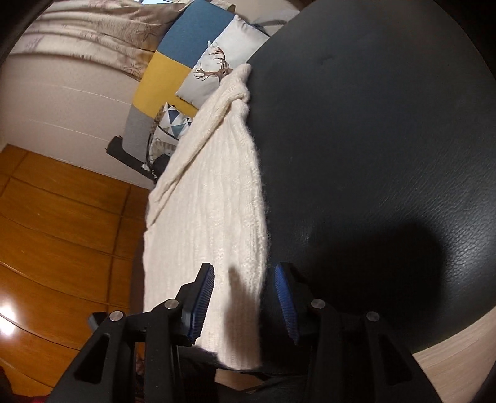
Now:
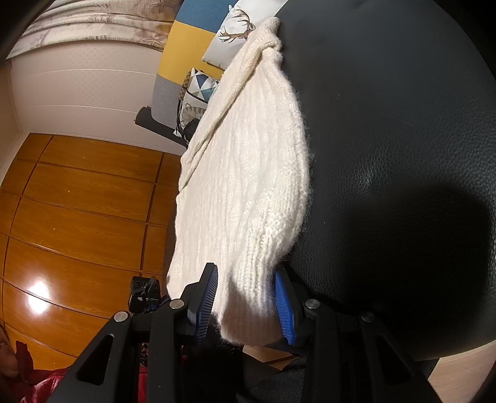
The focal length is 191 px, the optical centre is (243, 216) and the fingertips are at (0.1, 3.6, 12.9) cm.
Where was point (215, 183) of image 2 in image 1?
[183, 227]
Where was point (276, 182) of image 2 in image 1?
[240, 236]
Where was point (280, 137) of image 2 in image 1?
[240, 194]
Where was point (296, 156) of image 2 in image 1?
[253, 210]
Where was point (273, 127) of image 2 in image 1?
[236, 183]
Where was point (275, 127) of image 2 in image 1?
[237, 183]
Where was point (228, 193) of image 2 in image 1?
[195, 237]
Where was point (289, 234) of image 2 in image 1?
[257, 272]
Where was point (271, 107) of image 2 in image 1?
[235, 162]
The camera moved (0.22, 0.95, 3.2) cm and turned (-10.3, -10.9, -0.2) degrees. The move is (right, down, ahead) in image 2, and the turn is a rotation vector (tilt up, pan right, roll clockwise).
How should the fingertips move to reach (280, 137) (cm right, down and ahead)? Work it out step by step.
In image 1: (240, 194)
Lens distortion: too large to triangulate
Estimated depth ≈ 15.0 cm
Right of the camera ≈ 3.1 cm
Down from the camera ≈ -6.7 cm
From the fingertips = (right, down, depth) − fingertips = (3.1, -6.7, 15.0) − (0.1, 3.6, 12.9) = (3.0, -10.3, 2.1) cm
Would closing now pinch that exact spot? no
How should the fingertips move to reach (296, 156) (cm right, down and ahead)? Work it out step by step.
In image 1: (253, 210)
Lens distortion: too large to triangulate
Estimated depth ≈ 12.8 cm
Right of the camera ≈ 3.7 cm
Down from the camera ≈ -4.3 cm
From the fingertips = (right, down, depth) − fingertips = (3.7, -4.3, 12.8) − (0.1, 3.6, 12.9) = (3.6, -7.9, -0.1) cm
Would closing now pinch that exact spot? no
